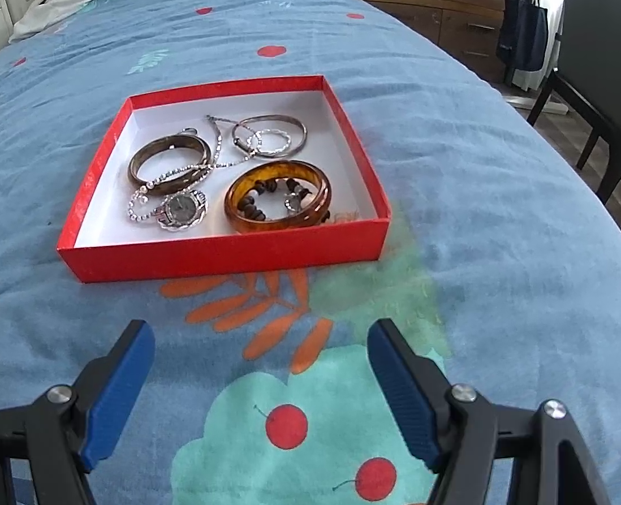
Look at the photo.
is the silver watch at x=182, y=207 further away than 54 cm from cam -> no
Can you tell how far pixel x=228, y=307 is from the camera? Reply in plain English. -> Pixel x=228, y=307 lies at roughly 19.6 cm from the camera.
What's the distance between the bed at x=492, y=218 and pixel x=132, y=33? Reply in plain English. -> The distance from the bed at x=492, y=218 to pixel x=132, y=33 is 75.7 cm.
Distance between the shallow red box at x=221, y=259 and the silver watch at x=182, y=207 please
Reply in plain English. -> As the crow flies, the shallow red box at x=221, y=259 to the silver watch at x=182, y=207 is 6.8 cm.
I need the actual distance from pixel x=89, y=11 to pixel x=24, y=196, not the on-screen one. Reply in plain English. -> The actual distance between pixel x=89, y=11 and pixel x=24, y=196 is close to 118.6 cm.
Of pixel x=24, y=196 and the shallow red box at x=221, y=259, which one is farther from the camera? Reply in plain English. -> Comparing pixel x=24, y=196 and the shallow red box at x=221, y=259, the more distant object is pixel x=24, y=196.
